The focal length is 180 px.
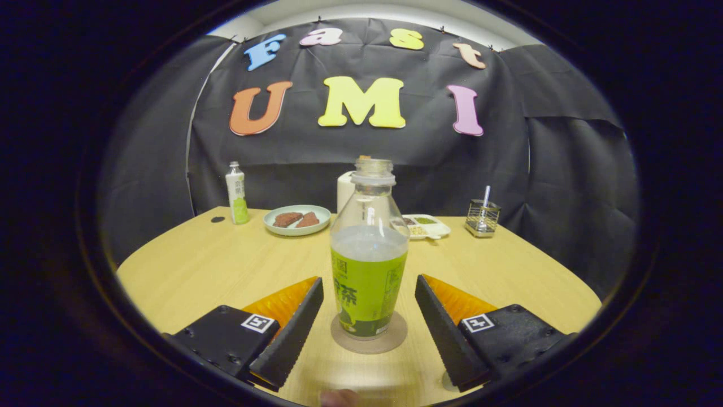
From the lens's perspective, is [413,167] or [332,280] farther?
[413,167]

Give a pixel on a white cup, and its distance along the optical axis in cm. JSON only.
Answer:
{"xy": [344, 189], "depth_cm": 40.8}

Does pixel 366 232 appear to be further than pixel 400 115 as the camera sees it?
No

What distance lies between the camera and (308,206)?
602 mm

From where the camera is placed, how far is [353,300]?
0.425 feet

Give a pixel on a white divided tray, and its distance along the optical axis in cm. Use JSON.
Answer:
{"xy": [429, 226], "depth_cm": 50.0}

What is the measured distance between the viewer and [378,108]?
2.049 ft

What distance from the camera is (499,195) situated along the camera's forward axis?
69.6cm

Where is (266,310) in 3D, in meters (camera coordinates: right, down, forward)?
(-0.061, 0.072, 0.080)

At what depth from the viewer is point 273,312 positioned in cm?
7.9

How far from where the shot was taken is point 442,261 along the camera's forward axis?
0.336m

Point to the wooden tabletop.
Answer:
(197, 265)

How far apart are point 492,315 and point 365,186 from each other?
12.8 centimetres

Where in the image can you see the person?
(338, 398)

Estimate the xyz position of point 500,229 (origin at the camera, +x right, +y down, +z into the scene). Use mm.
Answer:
(475, 90, 514)

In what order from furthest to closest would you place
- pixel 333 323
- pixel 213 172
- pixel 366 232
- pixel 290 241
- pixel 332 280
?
pixel 213 172, pixel 290 241, pixel 332 280, pixel 333 323, pixel 366 232

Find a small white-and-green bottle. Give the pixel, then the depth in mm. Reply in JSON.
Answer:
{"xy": [237, 193], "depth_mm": 439}

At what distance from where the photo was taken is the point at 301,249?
37.1 cm

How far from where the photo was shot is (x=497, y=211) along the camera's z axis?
0.423 meters

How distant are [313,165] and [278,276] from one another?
1.668 ft

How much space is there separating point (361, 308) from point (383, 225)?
8.5 cm

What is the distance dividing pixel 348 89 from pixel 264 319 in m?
0.827

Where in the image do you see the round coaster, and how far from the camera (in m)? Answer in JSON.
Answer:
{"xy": [369, 338], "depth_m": 0.150}
